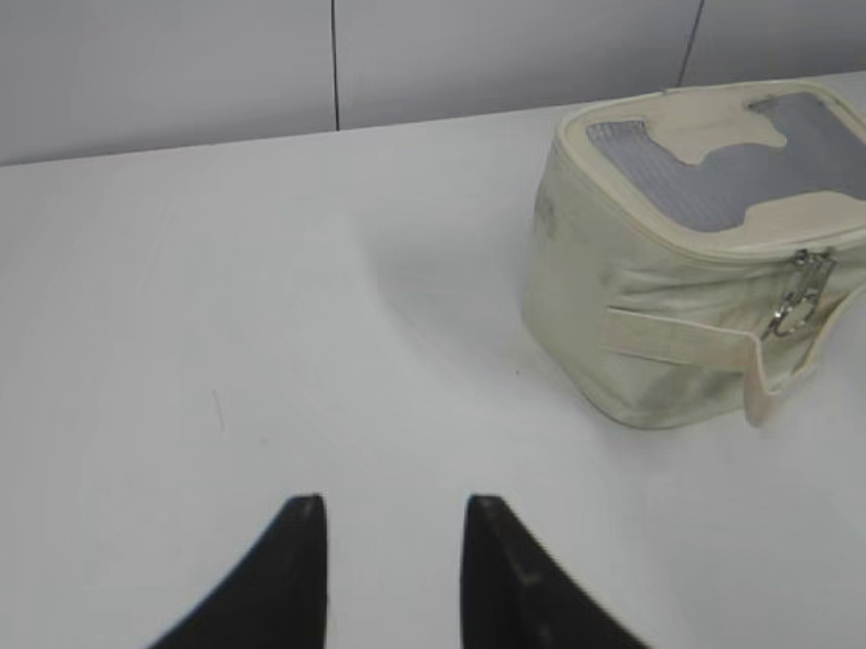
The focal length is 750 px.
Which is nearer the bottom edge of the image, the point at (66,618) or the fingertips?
the point at (66,618)

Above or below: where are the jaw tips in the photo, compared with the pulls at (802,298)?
below

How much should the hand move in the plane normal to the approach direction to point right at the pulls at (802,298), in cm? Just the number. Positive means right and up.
(+20.9, -3.9)

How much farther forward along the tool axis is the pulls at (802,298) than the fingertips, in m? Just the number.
0.267

